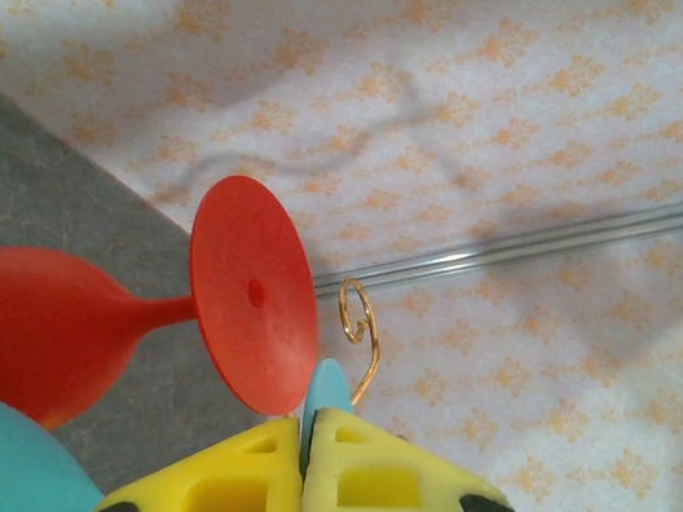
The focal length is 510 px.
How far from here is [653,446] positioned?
696mm

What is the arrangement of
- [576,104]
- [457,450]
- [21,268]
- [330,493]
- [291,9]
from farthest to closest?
[457,450] > [576,104] > [291,9] > [21,268] > [330,493]

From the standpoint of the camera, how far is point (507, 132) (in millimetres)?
606

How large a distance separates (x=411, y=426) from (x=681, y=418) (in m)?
0.36

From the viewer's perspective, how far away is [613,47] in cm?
50.3

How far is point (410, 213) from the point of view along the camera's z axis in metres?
0.76

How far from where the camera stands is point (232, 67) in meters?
0.48

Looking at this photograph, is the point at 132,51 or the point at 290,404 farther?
the point at 132,51

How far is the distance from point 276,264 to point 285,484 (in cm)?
10.6

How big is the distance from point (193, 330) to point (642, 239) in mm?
684

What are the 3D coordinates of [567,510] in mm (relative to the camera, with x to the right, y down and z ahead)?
(300, 339, 699)

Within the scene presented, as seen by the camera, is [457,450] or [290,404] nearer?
[290,404]

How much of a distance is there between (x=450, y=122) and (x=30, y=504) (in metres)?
0.55

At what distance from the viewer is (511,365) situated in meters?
0.80

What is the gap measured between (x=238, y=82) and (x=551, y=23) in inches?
11.73

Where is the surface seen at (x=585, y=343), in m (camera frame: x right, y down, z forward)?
(0.358, 0.128, 0.772)

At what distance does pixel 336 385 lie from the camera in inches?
4.49

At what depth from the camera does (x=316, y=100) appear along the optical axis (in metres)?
0.53

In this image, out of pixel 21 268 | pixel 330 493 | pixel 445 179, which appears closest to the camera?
pixel 330 493

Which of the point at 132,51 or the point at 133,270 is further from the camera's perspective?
the point at 133,270

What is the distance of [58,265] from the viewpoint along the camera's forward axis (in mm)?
181

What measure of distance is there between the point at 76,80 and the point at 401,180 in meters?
0.40

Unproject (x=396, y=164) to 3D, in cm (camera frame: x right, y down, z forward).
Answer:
(6.9, -11.5, 64.9)
